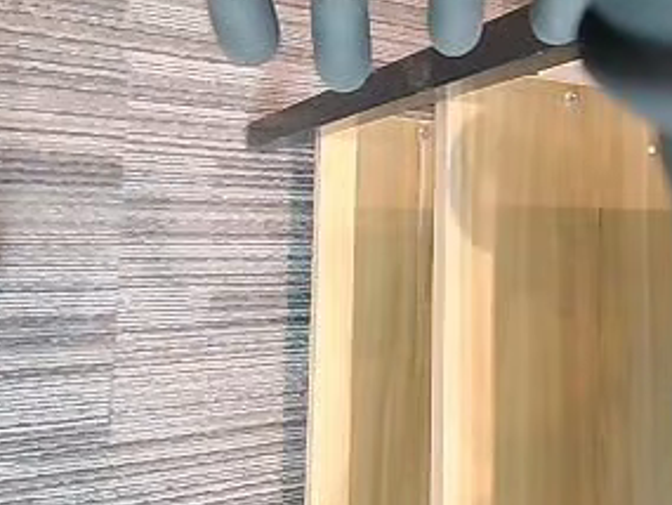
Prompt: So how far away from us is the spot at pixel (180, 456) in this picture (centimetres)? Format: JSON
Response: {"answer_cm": 59.5}

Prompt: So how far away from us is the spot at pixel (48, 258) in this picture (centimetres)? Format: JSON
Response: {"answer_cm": 54.2}

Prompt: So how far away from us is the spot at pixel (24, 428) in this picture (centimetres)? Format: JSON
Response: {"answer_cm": 54.5}

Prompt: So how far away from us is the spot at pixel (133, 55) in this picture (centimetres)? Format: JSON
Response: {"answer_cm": 55.5}

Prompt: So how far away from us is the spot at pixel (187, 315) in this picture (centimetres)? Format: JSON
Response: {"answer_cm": 58.9}

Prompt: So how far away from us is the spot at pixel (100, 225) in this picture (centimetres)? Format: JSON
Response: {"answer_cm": 55.6}

